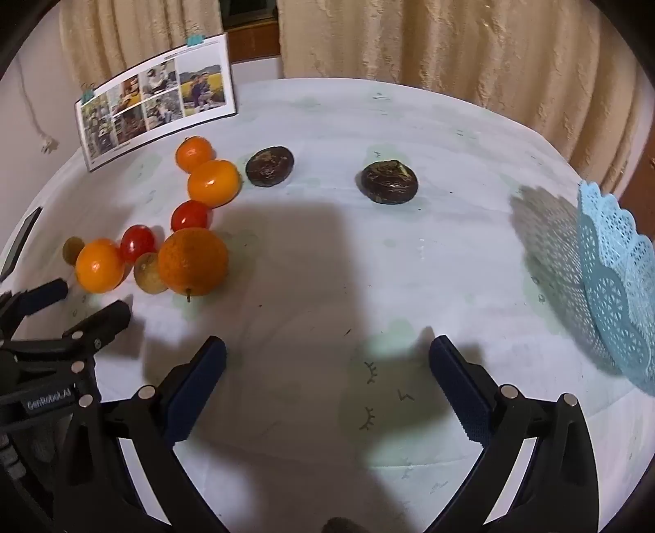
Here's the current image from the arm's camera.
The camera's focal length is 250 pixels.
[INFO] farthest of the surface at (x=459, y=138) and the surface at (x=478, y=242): the surface at (x=459, y=138)
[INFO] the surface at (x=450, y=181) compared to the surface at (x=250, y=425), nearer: the surface at (x=250, y=425)
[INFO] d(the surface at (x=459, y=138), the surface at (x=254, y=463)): 0.362 m
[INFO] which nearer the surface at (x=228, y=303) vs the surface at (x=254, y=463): the surface at (x=254, y=463)
